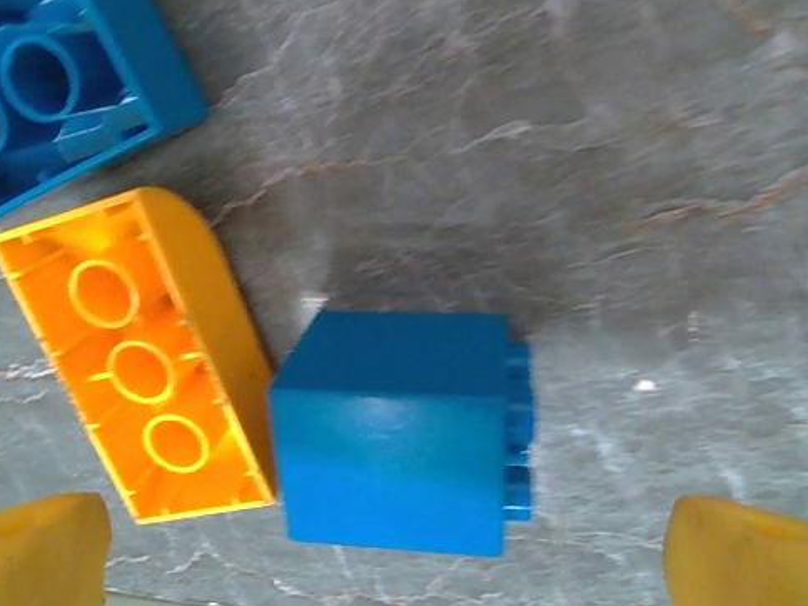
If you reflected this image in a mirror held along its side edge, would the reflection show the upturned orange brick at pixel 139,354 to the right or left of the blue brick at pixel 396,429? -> Right.
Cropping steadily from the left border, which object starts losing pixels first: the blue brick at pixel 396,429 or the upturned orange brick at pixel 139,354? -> The upturned orange brick.
